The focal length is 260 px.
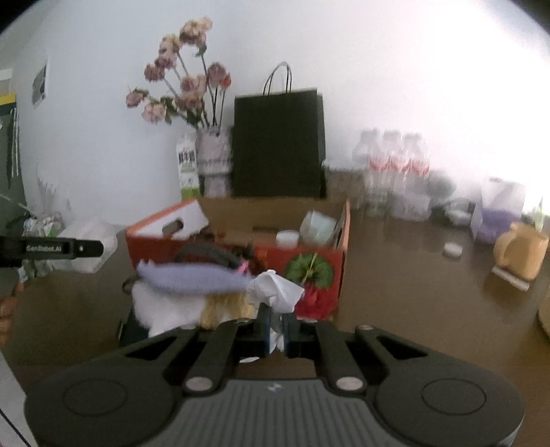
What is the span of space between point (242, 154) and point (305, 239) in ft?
1.298

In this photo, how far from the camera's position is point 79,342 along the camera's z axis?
230mm

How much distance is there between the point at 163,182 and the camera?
3.160ft

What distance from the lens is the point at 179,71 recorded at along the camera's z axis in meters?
0.746

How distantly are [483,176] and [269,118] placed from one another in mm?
678

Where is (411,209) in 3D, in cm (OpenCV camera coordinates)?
(34.5, -9.8, 58.2)

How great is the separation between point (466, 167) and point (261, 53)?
2.416 feet

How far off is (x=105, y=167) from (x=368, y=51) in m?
1.259

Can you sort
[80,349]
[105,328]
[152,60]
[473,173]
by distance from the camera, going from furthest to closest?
[152,60]
[473,173]
[105,328]
[80,349]

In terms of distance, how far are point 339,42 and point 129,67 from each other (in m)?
0.896

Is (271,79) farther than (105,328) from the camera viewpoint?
Yes

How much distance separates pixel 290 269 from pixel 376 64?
0.680m

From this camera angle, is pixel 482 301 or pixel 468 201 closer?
pixel 482 301

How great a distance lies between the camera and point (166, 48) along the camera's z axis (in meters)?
0.508

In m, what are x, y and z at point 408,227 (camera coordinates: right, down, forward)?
(0.307, -0.048, 0.537)

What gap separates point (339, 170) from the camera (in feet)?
2.071

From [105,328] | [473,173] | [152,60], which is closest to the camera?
[105,328]

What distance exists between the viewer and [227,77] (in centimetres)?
52.8

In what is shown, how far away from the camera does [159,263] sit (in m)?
0.356

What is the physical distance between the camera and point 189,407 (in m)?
0.046

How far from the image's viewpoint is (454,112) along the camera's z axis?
53.7cm

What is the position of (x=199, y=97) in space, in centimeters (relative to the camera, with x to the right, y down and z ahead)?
(-20.9, -41.3, 59.2)

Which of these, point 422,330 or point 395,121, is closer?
point 422,330
